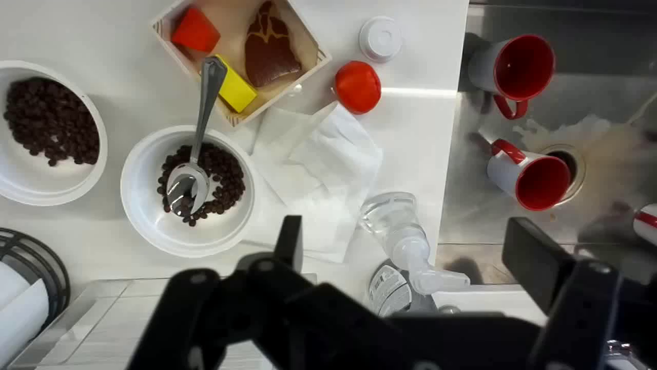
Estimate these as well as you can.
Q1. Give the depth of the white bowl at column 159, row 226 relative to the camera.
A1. Around 47.6 cm.

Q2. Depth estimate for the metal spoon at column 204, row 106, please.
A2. Somewhere near 39.9 cm.

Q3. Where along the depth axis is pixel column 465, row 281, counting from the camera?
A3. 34.9 cm, roughly.

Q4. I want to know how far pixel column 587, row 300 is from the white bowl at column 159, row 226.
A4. I get 47.5 cm.

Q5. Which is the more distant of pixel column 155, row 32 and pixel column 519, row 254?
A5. I'd go with pixel column 155, row 32.

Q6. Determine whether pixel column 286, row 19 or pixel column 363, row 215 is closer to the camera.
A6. The nearer one is pixel column 286, row 19.

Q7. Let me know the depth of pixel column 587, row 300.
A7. Estimated at 9.3 cm.

